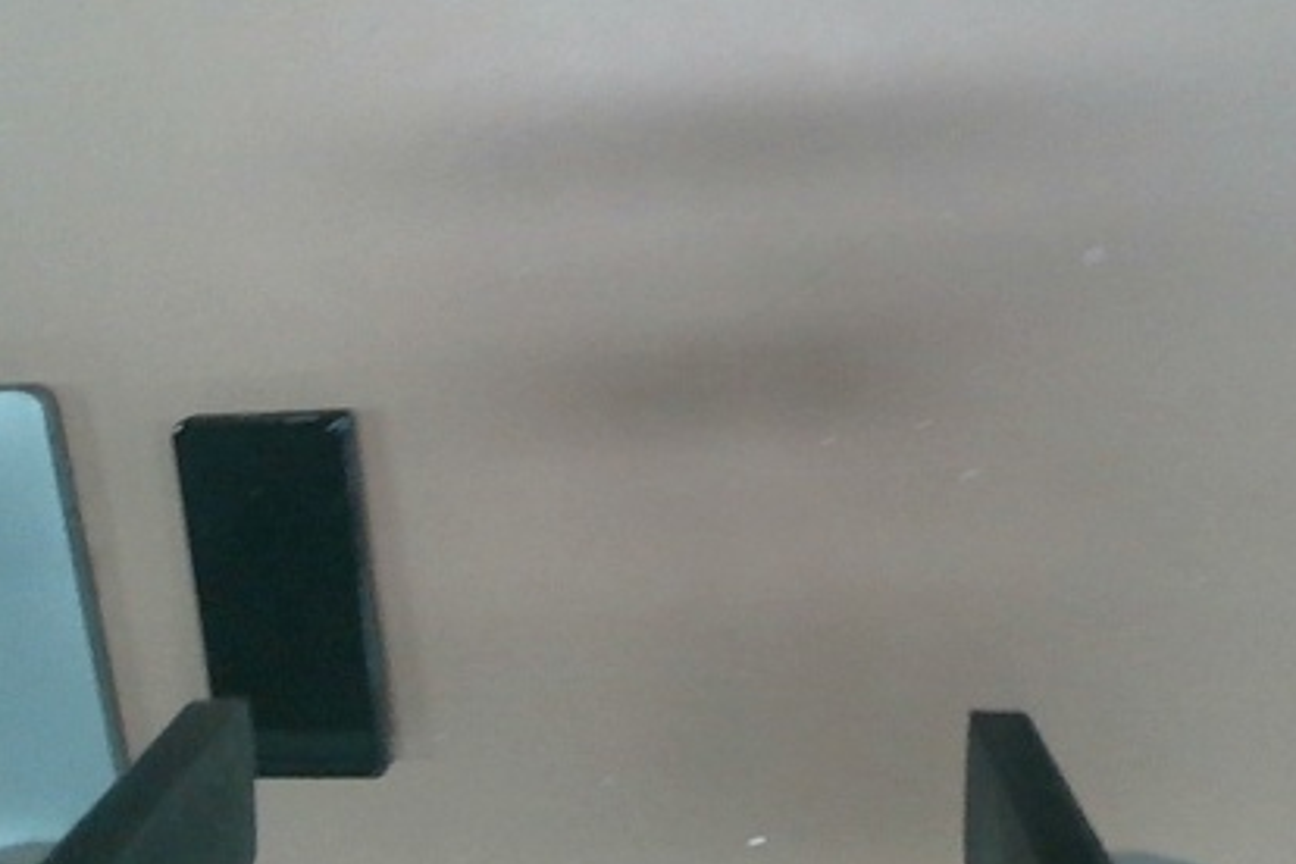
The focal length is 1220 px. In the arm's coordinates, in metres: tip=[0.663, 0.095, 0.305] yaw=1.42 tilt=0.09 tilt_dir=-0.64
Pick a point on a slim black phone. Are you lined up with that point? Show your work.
Slim black phone: pixel (273, 502)
Going straight down, the gripper lands at: (699, 296)
Error right in the image: about -0.172 m
Error up in the image: about -0.082 m
Image right, in the arm's axes = (cos(yaw), sin(yaw)) = (cos(1.42), sin(1.42)) = (0.150, 0.989)
Image up, in the arm's axes = (-sin(yaw), cos(yaw)) = (-0.989, 0.150)
Move = error right * image right + error up * image up = -0.172 * (0.150, 0.989) + (-0.082) * (-0.989, 0.150) = (0.055, -0.182) m
Target = tip + move = (0.663, 0.095) + (0.055, -0.182) = (0.718, -0.087) m
Length of the move = sqrt(0.055^2 + (-0.182)^2) = 0.190 m
Lined up (within 0.02 m)? 0.190 >= 0.02, so no
